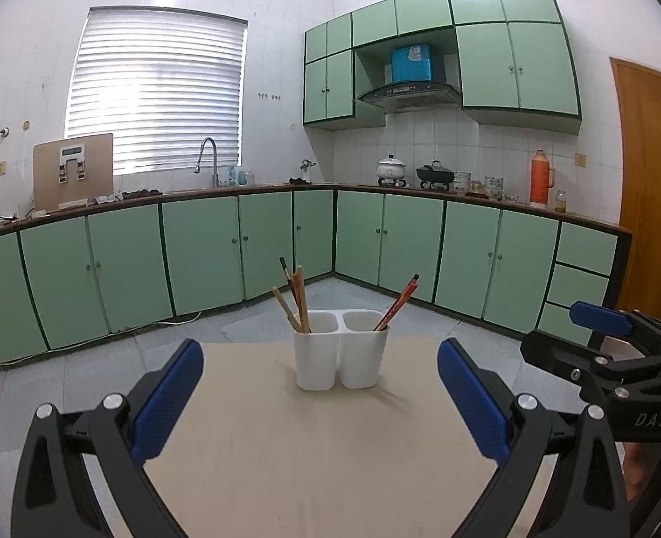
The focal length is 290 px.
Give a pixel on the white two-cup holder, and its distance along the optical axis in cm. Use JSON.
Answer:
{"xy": [340, 351], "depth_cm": 44.0}

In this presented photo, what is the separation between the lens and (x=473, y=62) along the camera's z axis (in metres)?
1.289

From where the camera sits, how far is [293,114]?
7.876 ft

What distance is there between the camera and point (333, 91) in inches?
84.22

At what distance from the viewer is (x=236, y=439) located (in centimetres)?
34.1

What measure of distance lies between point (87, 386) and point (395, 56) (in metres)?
2.931

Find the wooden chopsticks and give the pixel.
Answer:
(286,305)

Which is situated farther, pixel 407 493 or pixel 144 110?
pixel 144 110

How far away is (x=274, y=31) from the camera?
1.963 meters

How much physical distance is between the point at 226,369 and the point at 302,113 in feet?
8.493

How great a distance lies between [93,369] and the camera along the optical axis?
1.012 m

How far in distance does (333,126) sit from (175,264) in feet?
6.426

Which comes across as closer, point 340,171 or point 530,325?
point 530,325

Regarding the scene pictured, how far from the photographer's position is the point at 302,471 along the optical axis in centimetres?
29.9

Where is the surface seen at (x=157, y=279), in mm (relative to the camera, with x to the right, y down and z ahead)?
(-974, 66, 1413)

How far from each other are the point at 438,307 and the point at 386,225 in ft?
2.203

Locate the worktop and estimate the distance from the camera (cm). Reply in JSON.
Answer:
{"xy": [310, 461], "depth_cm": 31.7}

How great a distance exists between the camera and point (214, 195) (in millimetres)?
1538

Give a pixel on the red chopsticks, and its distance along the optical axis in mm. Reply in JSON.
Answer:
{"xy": [396, 302], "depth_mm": 398}

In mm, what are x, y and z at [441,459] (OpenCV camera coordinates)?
(154, 261, 309)

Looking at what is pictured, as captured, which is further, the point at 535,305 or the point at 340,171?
the point at 340,171
